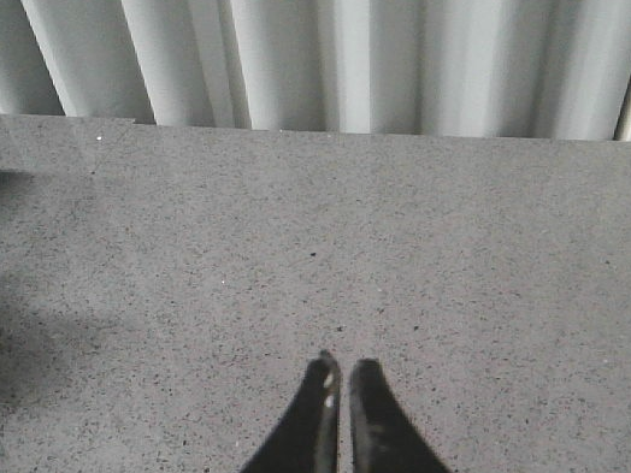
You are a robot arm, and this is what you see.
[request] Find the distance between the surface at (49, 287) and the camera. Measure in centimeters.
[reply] Looks like 52.8cm.
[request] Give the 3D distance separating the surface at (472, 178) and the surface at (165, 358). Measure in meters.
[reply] 0.346m or so.
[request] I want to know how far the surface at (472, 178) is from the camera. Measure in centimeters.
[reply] That's 60.0cm.
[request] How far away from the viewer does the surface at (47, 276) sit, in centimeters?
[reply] It's 53.7cm away.
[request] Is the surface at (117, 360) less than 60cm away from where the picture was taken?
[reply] Yes.
